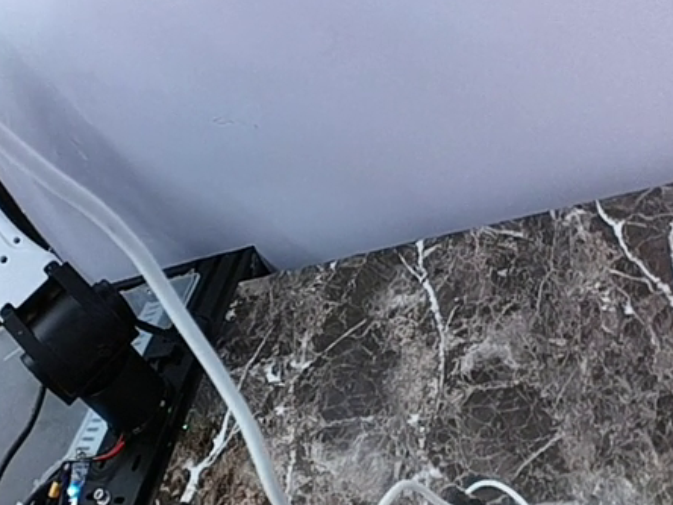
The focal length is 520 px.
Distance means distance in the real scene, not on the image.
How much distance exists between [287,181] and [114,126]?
0.631ft

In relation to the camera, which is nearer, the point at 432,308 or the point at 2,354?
the point at 432,308

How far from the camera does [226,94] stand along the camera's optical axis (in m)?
0.456

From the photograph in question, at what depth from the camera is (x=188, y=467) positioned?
35.7cm

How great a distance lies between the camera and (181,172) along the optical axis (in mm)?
522

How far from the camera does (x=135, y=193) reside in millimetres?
550

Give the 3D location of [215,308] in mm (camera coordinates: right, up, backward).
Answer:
(-120, -56, -507)

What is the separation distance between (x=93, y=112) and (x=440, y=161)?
355 mm

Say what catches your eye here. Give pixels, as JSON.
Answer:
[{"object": "cable", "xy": [256, 446]}]

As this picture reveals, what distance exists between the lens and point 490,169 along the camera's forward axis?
1.508ft

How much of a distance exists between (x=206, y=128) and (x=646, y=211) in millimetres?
402

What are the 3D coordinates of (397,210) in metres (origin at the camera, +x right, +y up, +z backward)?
(0.060, 0.041, -0.504)

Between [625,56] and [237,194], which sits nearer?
[625,56]

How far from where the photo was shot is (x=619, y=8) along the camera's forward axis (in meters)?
0.348

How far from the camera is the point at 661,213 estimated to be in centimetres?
36.1

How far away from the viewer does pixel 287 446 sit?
34.0 centimetres

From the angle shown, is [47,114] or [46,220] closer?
[47,114]

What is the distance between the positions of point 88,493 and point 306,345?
8.68 inches
